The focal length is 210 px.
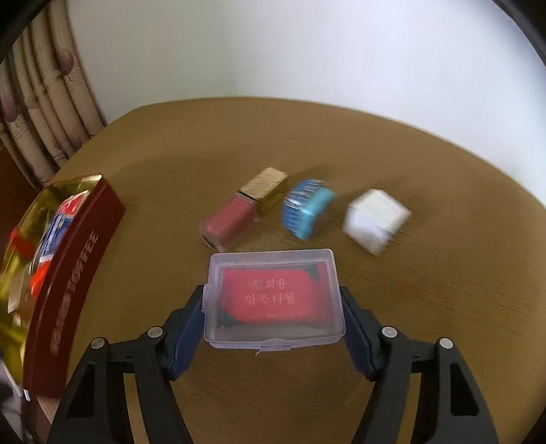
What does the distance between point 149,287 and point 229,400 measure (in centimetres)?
9.6

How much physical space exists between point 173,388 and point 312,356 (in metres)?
0.09

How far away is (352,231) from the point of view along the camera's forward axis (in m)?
0.14

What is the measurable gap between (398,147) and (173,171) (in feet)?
0.88

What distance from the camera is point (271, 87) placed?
0.35 metres

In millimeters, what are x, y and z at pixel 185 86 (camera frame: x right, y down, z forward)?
(-203, -318, 400)

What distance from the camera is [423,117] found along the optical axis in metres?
0.26

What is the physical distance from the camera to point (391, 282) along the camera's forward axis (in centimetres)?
12.4

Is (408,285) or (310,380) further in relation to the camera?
(408,285)

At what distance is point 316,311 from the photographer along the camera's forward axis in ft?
0.29

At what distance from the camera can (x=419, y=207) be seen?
162 millimetres

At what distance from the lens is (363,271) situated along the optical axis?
132 millimetres

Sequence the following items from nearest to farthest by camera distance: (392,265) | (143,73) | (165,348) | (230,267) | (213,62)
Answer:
(165,348) → (230,267) → (392,265) → (213,62) → (143,73)

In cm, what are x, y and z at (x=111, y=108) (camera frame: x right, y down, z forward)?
(-57.6, -41.8, 53.1)

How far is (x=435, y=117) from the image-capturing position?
250 mm

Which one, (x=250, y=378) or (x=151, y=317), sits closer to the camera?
(x=250, y=378)

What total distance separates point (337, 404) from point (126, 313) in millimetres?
151

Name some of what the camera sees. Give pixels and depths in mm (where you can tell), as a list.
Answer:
- red insert [273,297]: 95 mm
- pink nail polish bottle [238,213]: 146 mm
- tin [75,286]
- white cube [375,220]: 120 mm
